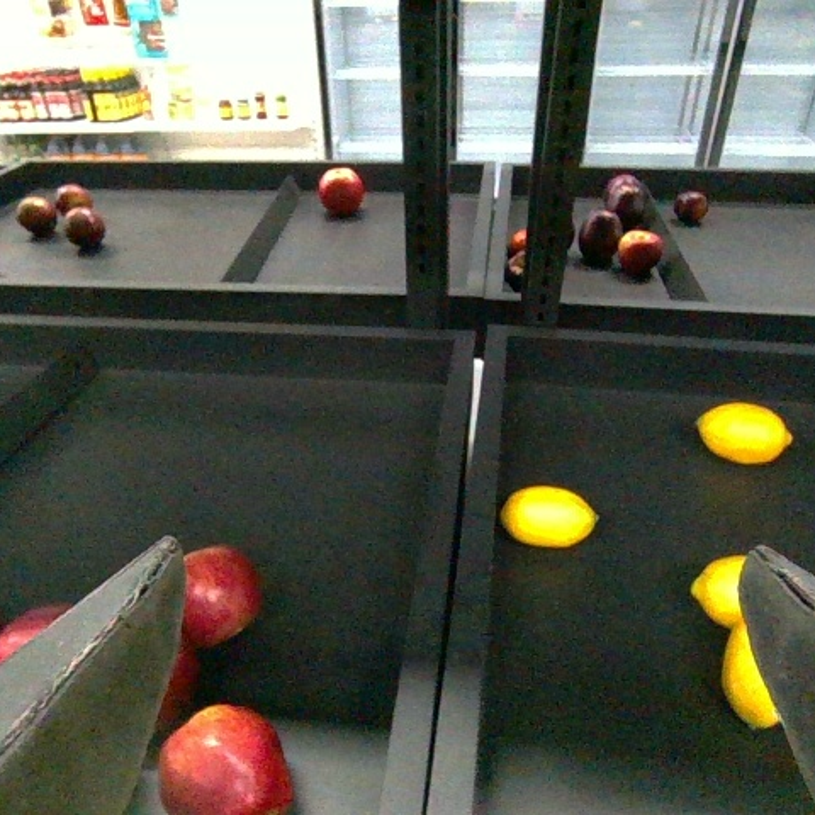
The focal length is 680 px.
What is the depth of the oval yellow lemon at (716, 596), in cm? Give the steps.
True size ≈ 5.4 cm
Opposite edges: (715, 621), (719, 558)
Apparent size = √((719 − 715)² + (621 − 558)²) = 63 px
Distance from the camera = focal length × true size / apparent size = 680 × 5.4 / 63 = 58.3 cm
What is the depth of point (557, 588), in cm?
60.4
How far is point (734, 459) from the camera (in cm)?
74.1
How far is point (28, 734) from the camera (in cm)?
6.4
